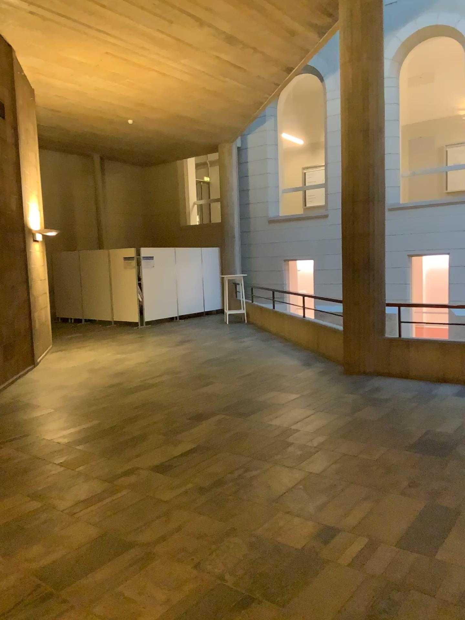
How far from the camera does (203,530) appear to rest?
2.93 metres

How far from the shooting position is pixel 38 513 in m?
3.19

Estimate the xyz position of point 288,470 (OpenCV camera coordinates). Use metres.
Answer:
(0.41, 1.21, 3.73)

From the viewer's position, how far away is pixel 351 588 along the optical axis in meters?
2.39

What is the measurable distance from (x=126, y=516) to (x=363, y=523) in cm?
141

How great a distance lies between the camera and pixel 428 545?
271cm

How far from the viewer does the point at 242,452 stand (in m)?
4.08

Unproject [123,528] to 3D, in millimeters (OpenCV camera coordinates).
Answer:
(-626, 1302, 2982)

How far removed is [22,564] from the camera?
265 cm

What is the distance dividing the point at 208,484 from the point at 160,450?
2.51 ft

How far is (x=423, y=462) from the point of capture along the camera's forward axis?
3771 millimetres

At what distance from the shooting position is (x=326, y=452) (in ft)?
13.2

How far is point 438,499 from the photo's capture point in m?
3.21

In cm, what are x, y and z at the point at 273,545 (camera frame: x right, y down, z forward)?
(23, 130, 276)
